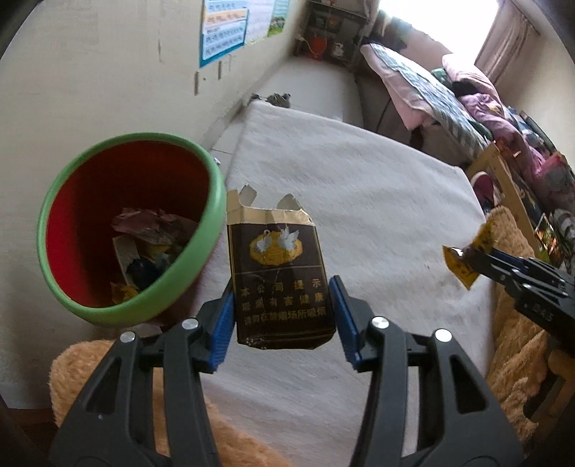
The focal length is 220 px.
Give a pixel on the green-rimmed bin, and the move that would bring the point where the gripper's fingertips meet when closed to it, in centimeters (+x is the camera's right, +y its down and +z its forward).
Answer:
[211,230], offset (-6.2, -3.2, 4.8)

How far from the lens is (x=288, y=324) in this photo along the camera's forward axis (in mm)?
99

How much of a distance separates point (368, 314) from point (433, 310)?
0.213 m

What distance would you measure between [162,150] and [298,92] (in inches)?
54.68

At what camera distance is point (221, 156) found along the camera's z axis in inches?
35.11

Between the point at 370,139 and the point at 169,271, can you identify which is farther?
the point at 370,139

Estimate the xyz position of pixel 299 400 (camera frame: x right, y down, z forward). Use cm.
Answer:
(1.2, 15.2, 14.9)

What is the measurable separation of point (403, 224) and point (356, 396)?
0.226 metres

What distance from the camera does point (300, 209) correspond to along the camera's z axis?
5.08 inches

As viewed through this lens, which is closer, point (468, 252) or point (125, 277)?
point (468, 252)

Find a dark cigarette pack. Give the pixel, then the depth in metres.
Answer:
(278, 273), 0.109 metres

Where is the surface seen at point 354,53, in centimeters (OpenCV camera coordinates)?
(76.9, -196.2, 185.2)

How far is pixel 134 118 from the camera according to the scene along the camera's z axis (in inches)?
14.97

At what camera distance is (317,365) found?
0.555 ft

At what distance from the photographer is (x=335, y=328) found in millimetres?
102

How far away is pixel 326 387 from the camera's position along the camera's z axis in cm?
15.9

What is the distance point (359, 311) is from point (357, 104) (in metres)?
1.743

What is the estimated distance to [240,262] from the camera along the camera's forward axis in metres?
0.107

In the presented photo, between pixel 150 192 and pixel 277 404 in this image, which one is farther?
pixel 150 192
